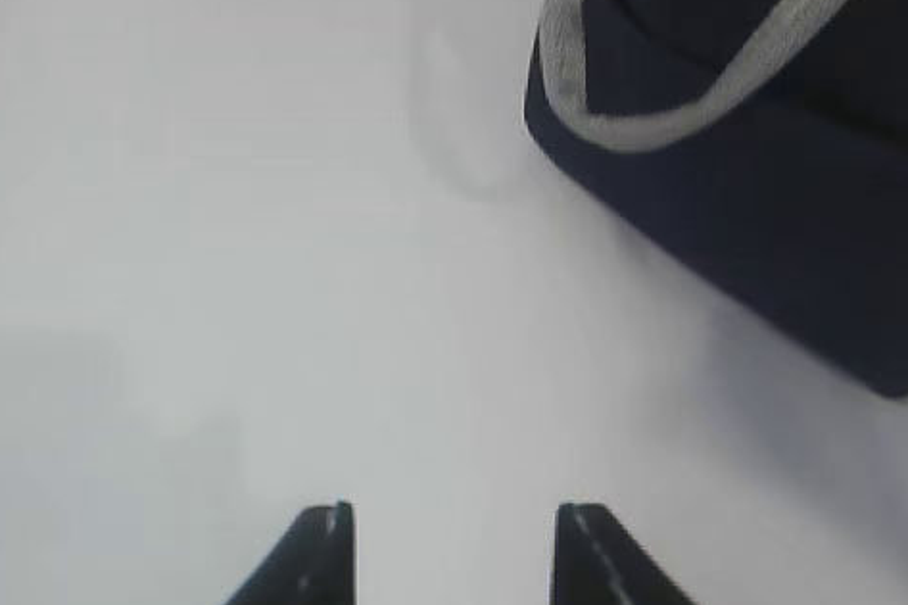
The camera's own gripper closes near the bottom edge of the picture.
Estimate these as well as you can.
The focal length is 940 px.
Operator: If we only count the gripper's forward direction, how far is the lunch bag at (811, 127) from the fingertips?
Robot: The lunch bag at (811, 127) is 8.6 inches ahead.
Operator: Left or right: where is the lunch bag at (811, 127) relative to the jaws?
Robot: Should be right.
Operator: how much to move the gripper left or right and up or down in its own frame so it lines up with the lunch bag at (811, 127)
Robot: Move the gripper 4.7 inches to the right and 0.9 inches up.
